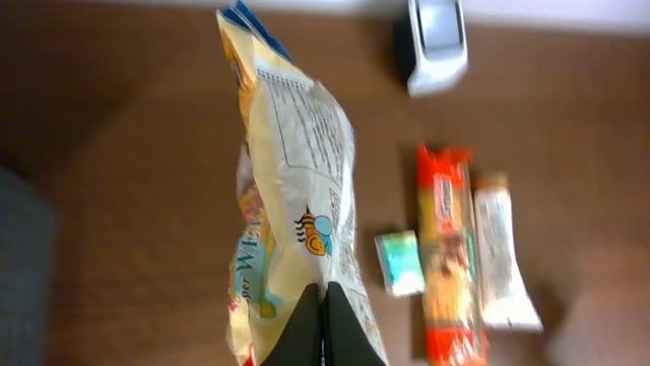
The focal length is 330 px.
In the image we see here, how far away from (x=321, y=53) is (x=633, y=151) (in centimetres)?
61.2

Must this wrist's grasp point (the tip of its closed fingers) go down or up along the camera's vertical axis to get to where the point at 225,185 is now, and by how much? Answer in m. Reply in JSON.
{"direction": "up", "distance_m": 0.031}

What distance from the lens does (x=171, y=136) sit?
43.9cm

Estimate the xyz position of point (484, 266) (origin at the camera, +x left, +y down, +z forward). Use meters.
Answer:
(-0.226, 0.118, 0.467)

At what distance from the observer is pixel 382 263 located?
1.475ft

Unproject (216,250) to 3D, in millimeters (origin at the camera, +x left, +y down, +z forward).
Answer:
(140, 86, 422)

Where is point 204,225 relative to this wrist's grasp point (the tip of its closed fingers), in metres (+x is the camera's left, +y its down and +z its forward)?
(0.156, 0.020, 0.329)

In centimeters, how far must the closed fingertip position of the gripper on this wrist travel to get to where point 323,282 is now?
0.6

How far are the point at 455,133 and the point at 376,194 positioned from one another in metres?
0.176

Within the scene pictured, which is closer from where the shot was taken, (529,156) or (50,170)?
(50,170)

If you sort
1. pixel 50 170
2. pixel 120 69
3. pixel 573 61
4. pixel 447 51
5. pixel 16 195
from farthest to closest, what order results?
pixel 573 61, pixel 447 51, pixel 120 69, pixel 50 170, pixel 16 195

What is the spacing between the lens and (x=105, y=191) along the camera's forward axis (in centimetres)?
40.7

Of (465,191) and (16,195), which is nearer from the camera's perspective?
(16,195)

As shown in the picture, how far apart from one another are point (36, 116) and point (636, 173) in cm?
96.1

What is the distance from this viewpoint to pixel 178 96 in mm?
452

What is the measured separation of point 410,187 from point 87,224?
0.431 m

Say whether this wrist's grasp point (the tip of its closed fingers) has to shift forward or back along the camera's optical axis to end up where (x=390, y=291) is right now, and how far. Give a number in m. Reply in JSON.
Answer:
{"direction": "forward", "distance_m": 0.337}

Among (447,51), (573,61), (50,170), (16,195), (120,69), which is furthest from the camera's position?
(573,61)

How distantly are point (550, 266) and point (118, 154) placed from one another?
0.657m

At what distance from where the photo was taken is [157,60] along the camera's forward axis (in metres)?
0.456

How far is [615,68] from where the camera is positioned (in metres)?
0.651

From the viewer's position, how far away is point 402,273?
43.3cm

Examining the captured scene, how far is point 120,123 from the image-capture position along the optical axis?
428mm

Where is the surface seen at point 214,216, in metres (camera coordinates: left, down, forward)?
(0.145, 0.042, 0.430)

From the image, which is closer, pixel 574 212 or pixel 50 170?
pixel 50 170

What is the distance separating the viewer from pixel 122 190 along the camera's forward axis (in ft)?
1.351

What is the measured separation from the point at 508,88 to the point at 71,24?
0.682 m
